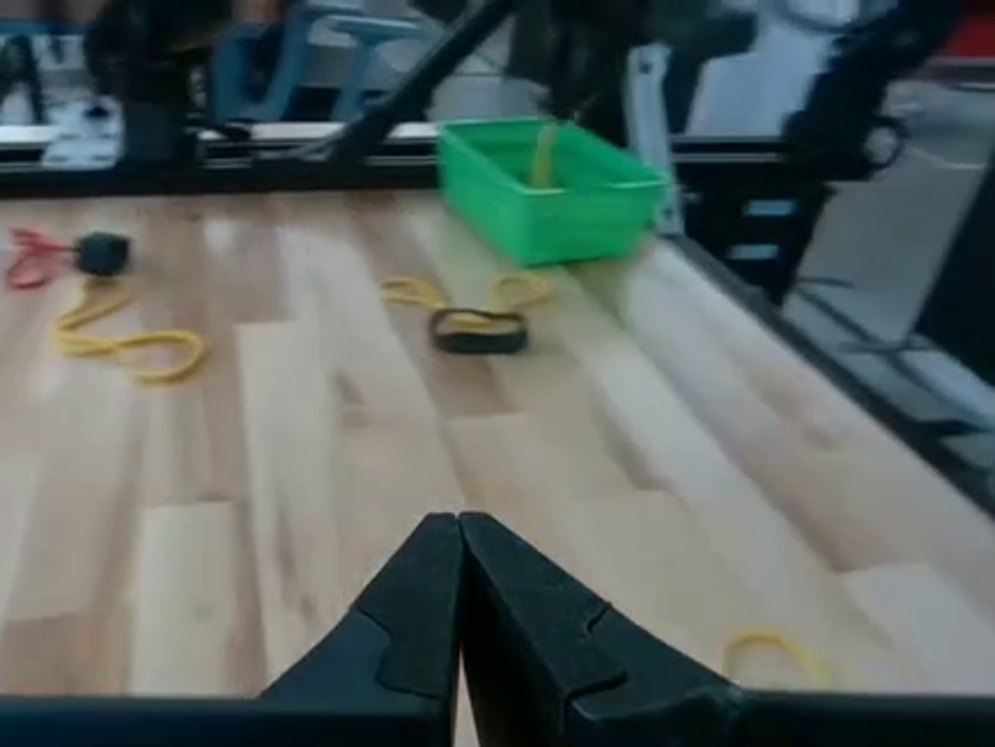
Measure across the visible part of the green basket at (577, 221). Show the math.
Real span ≈ 16.1 cm
Edges: (444, 193), (662, 193)
Span in the image = 662 - 444 = 218 px
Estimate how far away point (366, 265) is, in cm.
48.9
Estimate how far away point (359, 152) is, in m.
0.586
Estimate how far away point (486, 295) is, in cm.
46.4
